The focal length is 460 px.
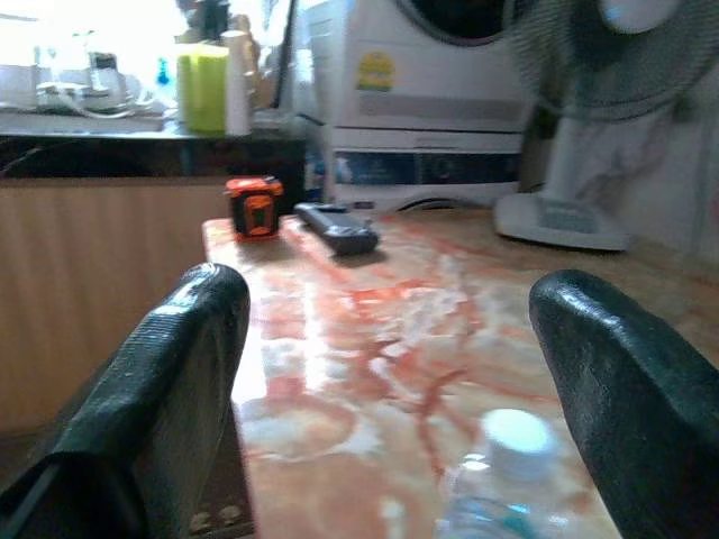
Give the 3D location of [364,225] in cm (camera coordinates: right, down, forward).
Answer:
(-0.2, -7.4, 75.8)

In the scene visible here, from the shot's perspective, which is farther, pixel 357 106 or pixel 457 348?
pixel 357 106

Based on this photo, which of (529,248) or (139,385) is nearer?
(139,385)

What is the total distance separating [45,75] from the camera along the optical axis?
4.577 ft

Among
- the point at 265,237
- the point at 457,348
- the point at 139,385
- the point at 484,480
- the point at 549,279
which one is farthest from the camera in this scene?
the point at 265,237

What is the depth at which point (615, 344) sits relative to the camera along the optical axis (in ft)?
0.24

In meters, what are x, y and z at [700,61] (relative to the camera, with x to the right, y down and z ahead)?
(0.550, -0.343, 0.742)

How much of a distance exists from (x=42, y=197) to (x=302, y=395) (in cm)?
97.1

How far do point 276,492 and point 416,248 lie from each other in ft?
1.70

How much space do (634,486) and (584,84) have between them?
2.959 feet

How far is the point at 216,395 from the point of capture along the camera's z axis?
82 mm

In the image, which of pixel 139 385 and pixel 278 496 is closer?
pixel 139 385

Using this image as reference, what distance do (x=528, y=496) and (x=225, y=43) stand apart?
3.893 feet

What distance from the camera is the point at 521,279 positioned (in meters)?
0.68

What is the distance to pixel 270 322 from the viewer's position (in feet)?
1.73

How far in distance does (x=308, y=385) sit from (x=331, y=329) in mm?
101

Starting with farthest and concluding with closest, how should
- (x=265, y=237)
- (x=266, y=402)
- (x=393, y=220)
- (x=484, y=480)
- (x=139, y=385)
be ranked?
(x=393, y=220)
(x=265, y=237)
(x=266, y=402)
(x=484, y=480)
(x=139, y=385)

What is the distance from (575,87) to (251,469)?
826mm

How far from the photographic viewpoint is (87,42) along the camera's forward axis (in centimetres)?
140.3

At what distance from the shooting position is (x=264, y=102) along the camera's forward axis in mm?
1211

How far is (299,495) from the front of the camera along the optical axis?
1.053ft

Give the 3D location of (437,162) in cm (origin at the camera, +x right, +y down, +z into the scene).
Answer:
(19.1, -28.5, 120.4)

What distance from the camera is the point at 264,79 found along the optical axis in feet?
3.96
